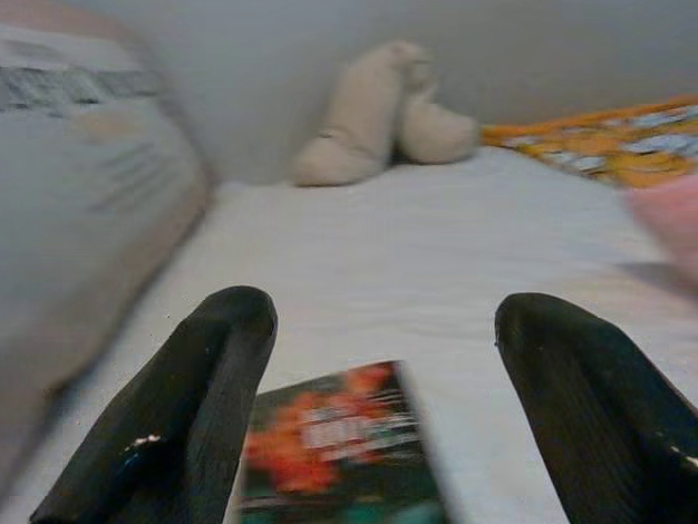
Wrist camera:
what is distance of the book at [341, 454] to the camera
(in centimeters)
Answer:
30.7 centimeters
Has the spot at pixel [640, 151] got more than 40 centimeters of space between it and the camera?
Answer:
yes
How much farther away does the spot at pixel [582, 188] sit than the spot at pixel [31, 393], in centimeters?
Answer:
39.7 centimeters
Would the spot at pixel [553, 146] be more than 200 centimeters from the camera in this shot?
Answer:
no
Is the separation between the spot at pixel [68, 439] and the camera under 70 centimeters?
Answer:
yes
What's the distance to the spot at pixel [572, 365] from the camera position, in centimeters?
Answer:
7.2 centimeters
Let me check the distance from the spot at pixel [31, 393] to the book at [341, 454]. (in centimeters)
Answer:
31.2 centimeters
